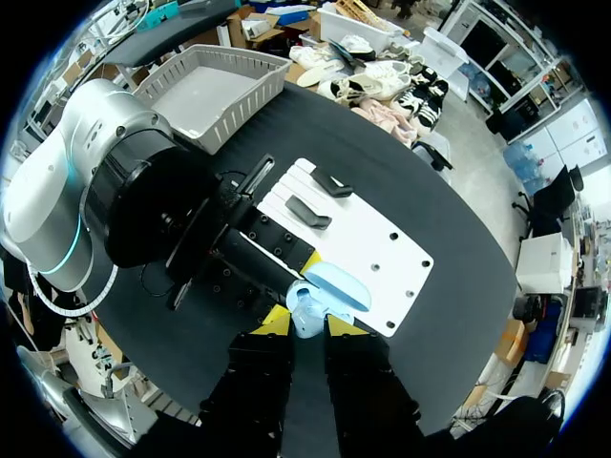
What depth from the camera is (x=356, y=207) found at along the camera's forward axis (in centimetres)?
31.2

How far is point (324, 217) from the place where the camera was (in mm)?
274

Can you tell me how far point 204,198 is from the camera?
0.381 ft

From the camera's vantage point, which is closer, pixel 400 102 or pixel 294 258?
pixel 294 258

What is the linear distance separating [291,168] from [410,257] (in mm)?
246

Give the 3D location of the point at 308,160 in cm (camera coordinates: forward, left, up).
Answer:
(32.5, 0.2, 13.5)

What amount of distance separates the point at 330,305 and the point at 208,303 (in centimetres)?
24.5

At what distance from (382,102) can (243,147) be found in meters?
0.684

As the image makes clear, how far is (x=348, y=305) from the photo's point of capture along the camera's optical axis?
0.117 metres

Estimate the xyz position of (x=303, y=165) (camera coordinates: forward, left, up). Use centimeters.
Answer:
(31.4, 1.1, 12.2)

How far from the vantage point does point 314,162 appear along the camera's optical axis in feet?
1.066

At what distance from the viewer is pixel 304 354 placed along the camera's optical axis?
28.0 cm

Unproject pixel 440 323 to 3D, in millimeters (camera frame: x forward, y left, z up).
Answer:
(305, -253, -163)

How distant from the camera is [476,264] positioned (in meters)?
0.332

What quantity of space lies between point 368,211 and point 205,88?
1.561 feet

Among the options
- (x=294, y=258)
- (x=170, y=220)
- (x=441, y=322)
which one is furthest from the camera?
(x=441, y=322)

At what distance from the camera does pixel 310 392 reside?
0.271m

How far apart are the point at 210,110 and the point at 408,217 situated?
17.93 inches

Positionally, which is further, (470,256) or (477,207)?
(477,207)

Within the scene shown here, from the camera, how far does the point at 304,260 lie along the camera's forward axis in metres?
0.132

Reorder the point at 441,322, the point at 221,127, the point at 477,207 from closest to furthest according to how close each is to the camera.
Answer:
the point at 221,127
the point at 441,322
the point at 477,207

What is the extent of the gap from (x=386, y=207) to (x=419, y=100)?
26.34 inches

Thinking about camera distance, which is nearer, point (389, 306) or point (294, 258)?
point (294, 258)
